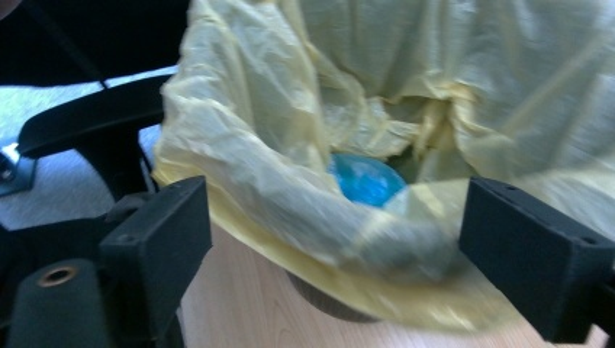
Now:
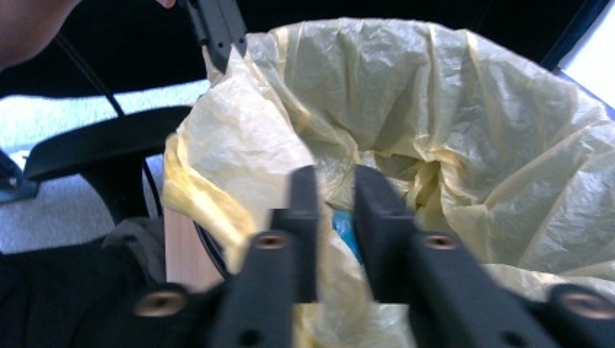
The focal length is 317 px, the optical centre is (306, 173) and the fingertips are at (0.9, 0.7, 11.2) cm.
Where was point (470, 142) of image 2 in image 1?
[485, 74]
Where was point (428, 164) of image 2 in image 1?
[438, 103]
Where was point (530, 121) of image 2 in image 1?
[551, 39]
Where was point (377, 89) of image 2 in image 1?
[384, 24]
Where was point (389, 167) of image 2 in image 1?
[396, 113]
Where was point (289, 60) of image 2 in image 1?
out of view
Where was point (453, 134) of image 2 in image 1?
[467, 66]
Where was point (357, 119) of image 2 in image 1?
[363, 61]
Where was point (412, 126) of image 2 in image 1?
[422, 63]
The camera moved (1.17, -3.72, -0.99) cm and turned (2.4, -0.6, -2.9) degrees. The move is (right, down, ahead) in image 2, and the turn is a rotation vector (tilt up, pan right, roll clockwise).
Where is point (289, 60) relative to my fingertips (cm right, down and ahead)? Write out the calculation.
Match in image 1: out of view, so can't triangulate
Estimated depth ≈ 27.0 cm
Right of the camera = (x - centre x) · depth / focal length = (289 - 306) · 27.0 / 317 = -1.4 cm
Down from the camera = (y - centre y) · depth / focal length = (60 - 173) · 27.0 / 317 = -9.6 cm
From the fingertips = (right, down, depth) - fingertips = (-1.4, -9.6, 27.0) - (0.9, 0.7, 11.2) = (-2.3, -10.3, 15.8) cm
Would closing now pinch that exact spot? no
